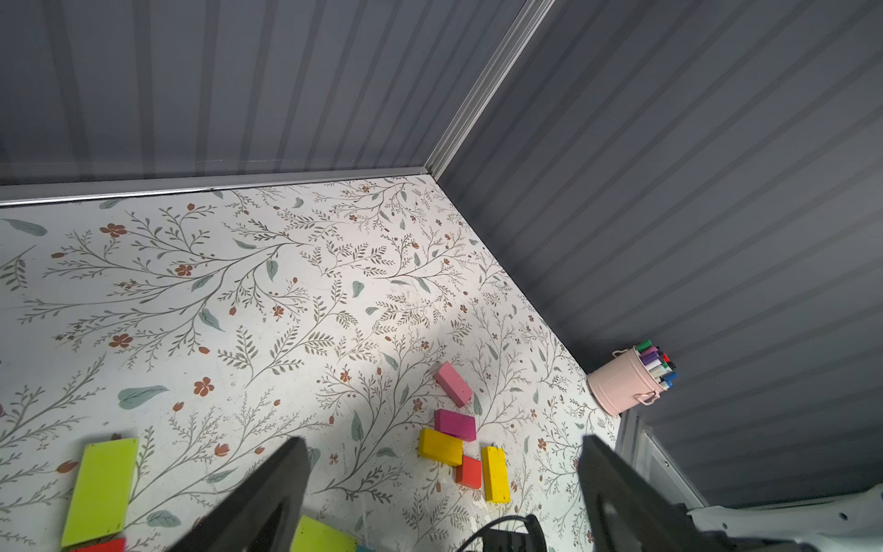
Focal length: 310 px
Prompt: You're looking through the wrist camera. How would you move to aim straight at the small matte orange-red rectangular block near (467, 476)?
Response: right: 0.034 m; down: 0.302 m

Prompt: Determine the axial distance between the fingertips and the dull pink block near (449, 378).
Response: 0.283 m

Prompt: How far ahead, along the approach direction, is the small matte orange-red rectangular block near (467, 476) from the gripper fingers?
Response: 0.180 m

Prompt: For alignment with the dull pink block near (449, 378), what lateral step should the arm take?
Response: right: 0.012 m

